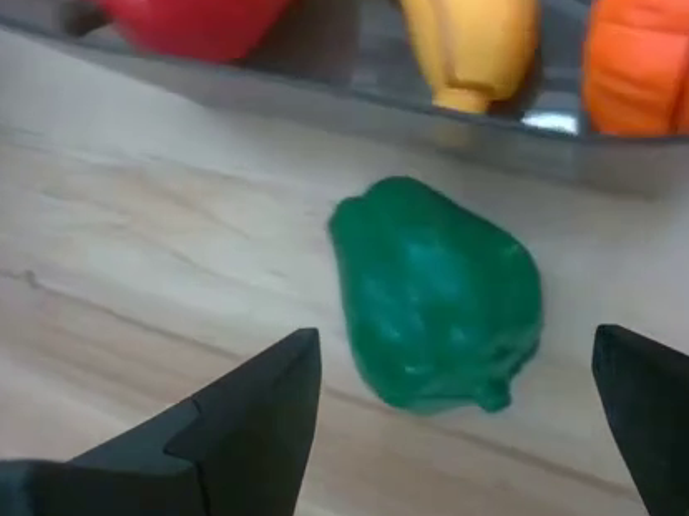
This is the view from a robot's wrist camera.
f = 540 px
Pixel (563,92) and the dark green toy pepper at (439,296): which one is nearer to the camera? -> dark green toy pepper at (439,296)
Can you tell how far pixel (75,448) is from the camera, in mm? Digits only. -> 195
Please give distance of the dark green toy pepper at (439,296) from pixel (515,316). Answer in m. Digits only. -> 0.016
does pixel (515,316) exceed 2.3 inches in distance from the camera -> Yes
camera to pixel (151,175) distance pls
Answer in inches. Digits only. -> 7.5
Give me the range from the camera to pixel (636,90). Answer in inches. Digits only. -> 3.6
